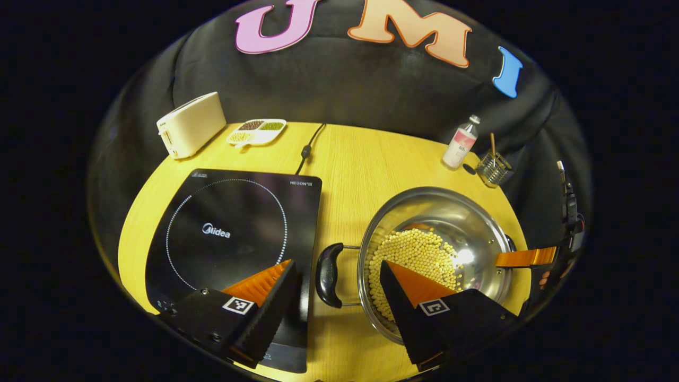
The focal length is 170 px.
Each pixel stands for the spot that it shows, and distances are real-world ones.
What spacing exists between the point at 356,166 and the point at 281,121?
1.061ft

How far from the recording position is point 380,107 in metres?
0.482

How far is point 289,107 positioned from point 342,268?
0.555 m

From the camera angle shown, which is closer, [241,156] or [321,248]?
[321,248]

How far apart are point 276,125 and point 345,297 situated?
21.01 inches

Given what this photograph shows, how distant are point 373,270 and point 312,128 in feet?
1.612

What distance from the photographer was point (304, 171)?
1.177ft

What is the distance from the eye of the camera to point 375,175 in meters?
0.376

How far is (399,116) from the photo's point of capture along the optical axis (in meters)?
0.498

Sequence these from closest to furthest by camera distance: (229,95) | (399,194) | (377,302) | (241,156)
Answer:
(377,302)
(399,194)
(241,156)
(229,95)

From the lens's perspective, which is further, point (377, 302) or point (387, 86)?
point (387, 86)

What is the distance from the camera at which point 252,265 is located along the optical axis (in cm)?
16.4

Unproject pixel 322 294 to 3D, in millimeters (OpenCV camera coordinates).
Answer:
(-17, 112, 137)

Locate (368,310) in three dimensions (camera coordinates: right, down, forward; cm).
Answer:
(2.7, 12.5, 12.2)

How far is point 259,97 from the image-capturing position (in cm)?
45.6

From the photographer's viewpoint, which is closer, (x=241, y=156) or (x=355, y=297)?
(x=355, y=297)

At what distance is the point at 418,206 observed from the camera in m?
0.259

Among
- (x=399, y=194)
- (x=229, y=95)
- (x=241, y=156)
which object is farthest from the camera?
(x=229, y=95)

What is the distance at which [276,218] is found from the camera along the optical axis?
214 millimetres

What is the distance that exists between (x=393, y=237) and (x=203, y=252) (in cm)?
28.9

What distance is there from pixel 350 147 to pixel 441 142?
0.393m

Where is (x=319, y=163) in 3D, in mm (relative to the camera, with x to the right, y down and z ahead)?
(-46, -79, 387)

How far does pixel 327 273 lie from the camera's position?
15.3 cm
